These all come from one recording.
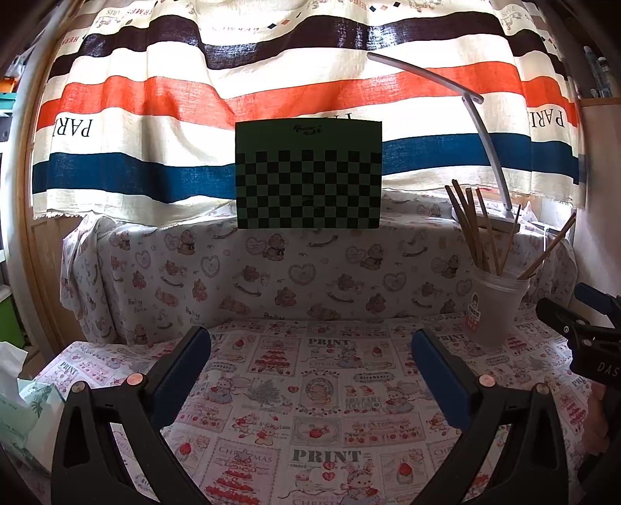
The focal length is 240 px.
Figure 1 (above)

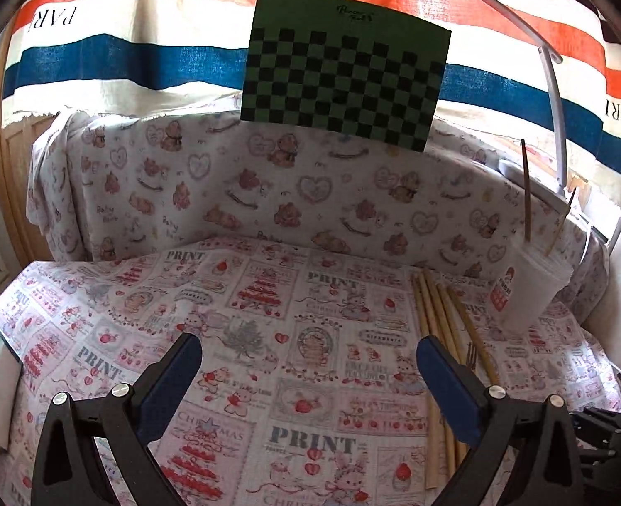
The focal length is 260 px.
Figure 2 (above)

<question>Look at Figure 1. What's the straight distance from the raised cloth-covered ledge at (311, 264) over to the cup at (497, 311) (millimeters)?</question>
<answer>It's about 259 millimeters.</answer>
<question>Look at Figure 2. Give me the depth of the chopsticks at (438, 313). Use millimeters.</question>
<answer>Maybe 235 millimeters.</answer>
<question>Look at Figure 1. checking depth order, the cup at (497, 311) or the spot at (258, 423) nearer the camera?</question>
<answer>The spot at (258, 423) sits closer.</answer>
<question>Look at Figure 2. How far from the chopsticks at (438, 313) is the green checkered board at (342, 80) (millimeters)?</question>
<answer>Around 238 millimeters, point to point.</answer>
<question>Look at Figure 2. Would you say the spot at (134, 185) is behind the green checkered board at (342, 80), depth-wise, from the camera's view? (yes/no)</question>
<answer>Yes</answer>
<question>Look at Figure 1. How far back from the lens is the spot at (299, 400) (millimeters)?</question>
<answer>It's roughly 199 millimeters from the lens.</answer>
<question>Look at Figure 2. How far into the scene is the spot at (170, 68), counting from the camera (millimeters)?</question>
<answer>Maybe 205 millimeters.</answer>
